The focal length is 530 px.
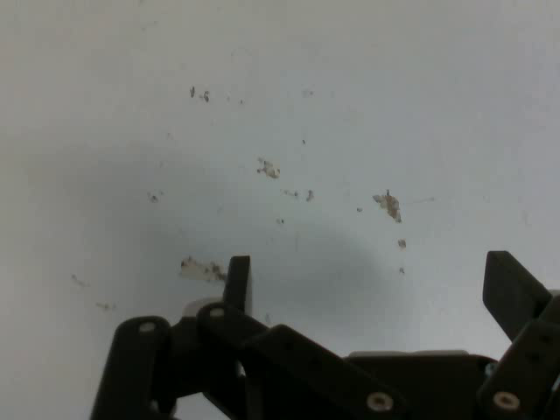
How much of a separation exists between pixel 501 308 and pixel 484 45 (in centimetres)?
13.7

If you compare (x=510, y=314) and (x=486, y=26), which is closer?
(x=510, y=314)

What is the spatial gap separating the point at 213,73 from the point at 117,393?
0.582 ft

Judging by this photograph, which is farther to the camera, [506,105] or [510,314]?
[506,105]

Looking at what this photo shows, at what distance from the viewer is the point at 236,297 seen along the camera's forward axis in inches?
5.89

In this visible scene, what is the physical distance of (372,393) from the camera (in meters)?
0.097

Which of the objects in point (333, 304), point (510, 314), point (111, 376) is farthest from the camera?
point (333, 304)

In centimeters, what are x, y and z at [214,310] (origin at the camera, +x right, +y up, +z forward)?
(-1.7, -2.6, 13.8)

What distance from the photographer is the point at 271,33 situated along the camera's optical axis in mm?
253

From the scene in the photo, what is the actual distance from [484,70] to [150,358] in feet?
0.667

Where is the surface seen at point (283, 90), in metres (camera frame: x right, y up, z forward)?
(0.002, 0.056, 0.249)

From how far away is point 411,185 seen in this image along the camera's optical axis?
24.0cm

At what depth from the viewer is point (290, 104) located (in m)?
0.247

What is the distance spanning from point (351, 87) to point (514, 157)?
80 millimetres

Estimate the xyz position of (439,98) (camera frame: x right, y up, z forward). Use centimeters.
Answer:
(7.3, 5.1, 24.5)

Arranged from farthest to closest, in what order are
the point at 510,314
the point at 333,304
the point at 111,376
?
the point at 333,304, the point at 510,314, the point at 111,376

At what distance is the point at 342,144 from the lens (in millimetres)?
244

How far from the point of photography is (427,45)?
249 millimetres

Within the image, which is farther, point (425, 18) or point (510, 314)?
point (425, 18)

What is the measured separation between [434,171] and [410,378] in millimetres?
145

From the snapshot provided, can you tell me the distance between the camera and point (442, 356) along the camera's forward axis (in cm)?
11.8

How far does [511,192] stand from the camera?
0.237 meters
